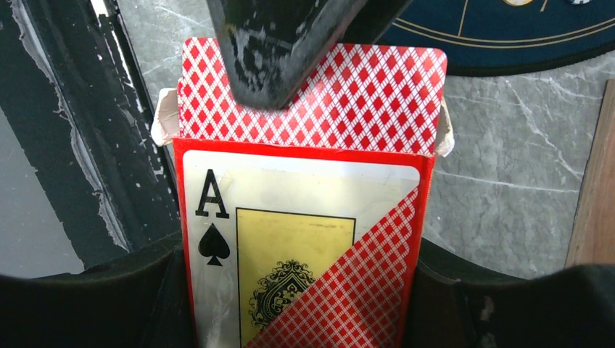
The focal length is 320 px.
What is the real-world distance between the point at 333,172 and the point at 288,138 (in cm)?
1.4

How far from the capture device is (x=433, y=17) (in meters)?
0.271

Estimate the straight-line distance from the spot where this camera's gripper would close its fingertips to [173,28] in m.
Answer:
0.217

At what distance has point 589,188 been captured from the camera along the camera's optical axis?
0.327m

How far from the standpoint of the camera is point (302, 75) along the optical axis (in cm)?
6.3

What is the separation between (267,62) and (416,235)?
0.175 ft

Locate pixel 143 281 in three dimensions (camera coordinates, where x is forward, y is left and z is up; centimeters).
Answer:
(6.8, 3.7, -2.4)

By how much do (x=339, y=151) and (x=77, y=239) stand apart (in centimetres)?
35.1

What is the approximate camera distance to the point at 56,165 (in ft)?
0.957

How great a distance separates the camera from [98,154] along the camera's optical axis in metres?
0.294

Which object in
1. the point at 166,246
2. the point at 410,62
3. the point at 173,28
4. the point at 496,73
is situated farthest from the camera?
the point at 496,73

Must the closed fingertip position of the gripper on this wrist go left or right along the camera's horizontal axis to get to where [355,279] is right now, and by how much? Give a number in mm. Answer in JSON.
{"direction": "right", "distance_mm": 17}

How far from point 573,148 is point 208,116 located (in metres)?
0.380

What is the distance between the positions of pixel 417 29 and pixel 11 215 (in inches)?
16.62

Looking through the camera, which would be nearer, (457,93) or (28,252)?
(457,93)

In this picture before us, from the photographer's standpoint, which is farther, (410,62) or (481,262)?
(481,262)

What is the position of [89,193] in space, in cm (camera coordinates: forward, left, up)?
(30.1, 21.6, -2.1)

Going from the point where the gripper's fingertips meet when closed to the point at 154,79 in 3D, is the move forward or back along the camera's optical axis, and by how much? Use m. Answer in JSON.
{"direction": "forward", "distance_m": 0.130}

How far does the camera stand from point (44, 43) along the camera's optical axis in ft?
0.869

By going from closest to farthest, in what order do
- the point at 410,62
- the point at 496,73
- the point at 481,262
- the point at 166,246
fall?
1. the point at 410,62
2. the point at 166,246
3. the point at 496,73
4. the point at 481,262

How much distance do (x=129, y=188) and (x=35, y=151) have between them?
0.086 metres

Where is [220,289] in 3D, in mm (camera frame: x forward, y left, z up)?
(88, 26, -33)

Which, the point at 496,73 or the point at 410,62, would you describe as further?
the point at 496,73

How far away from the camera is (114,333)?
6.0cm

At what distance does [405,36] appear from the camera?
0.900 ft

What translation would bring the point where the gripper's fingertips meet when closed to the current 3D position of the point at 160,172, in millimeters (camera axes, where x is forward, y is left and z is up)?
(154, 142, 18)

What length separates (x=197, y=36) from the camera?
27.1 centimetres
